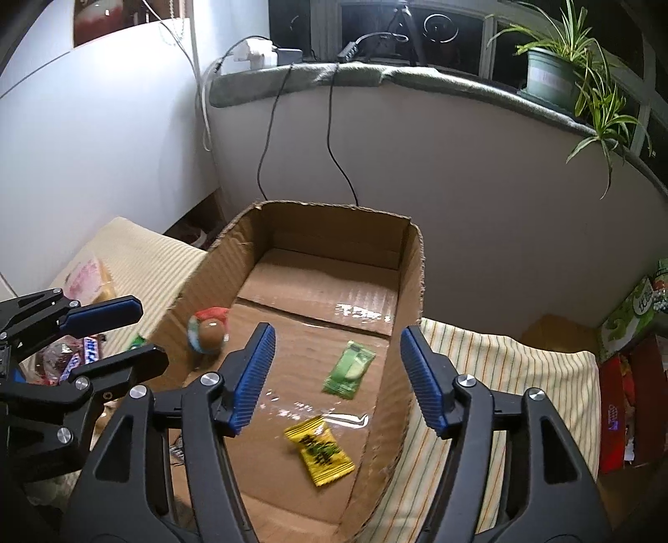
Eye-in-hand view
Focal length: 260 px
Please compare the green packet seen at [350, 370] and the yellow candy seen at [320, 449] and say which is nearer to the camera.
the yellow candy
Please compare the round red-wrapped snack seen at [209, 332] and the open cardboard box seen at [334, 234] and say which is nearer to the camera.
the round red-wrapped snack
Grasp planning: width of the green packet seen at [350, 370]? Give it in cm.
2.3 centimeters
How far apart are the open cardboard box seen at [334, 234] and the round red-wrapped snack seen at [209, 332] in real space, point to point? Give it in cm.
15.2 centimeters
